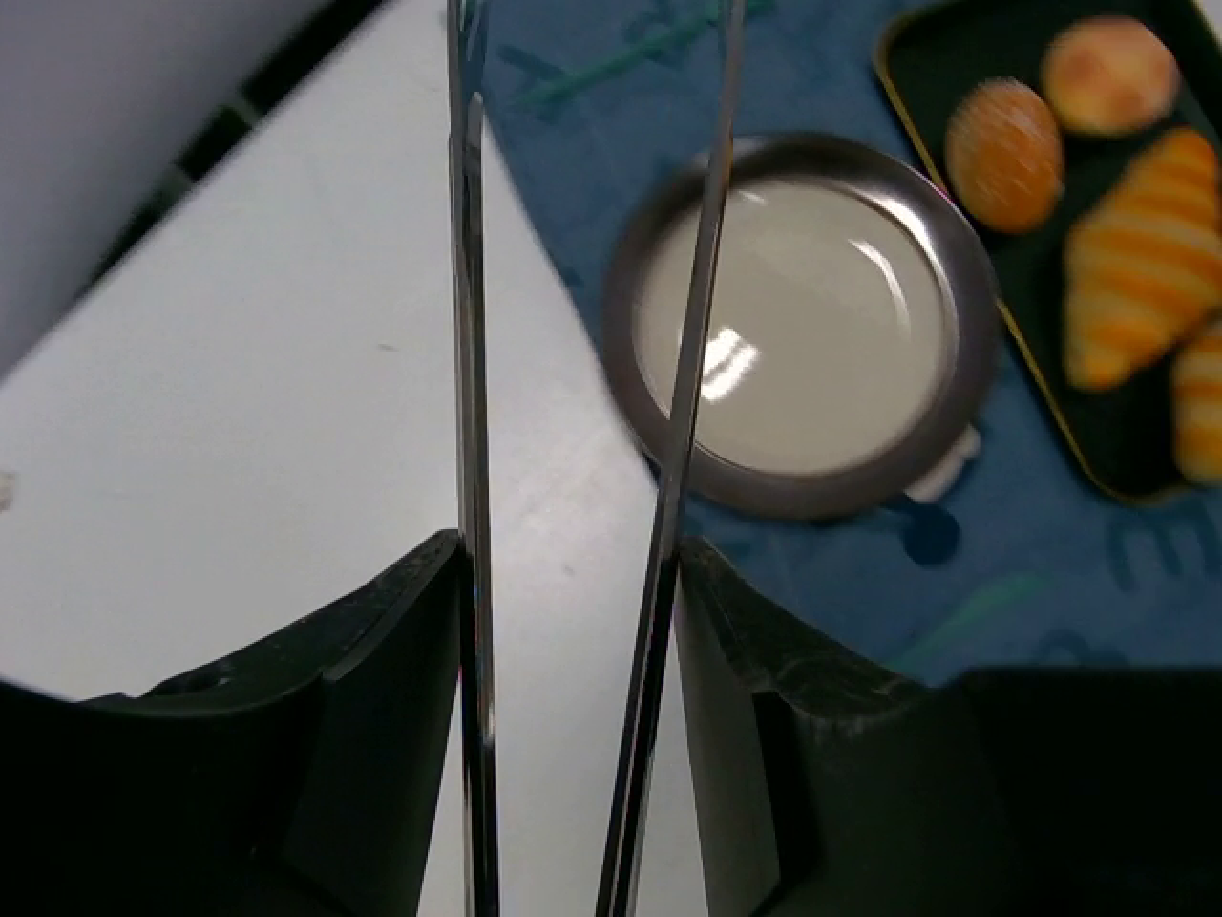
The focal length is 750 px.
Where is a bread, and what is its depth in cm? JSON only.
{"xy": [1003, 142], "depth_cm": 40.5}
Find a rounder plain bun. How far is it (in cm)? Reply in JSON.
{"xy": [1110, 77], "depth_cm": 41.2}
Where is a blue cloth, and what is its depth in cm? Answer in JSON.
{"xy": [1020, 568], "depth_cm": 41.9}
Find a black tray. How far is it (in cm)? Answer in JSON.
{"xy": [940, 48], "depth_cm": 46.1}
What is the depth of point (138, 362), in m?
0.478
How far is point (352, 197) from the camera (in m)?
0.481
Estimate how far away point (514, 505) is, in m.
0.450
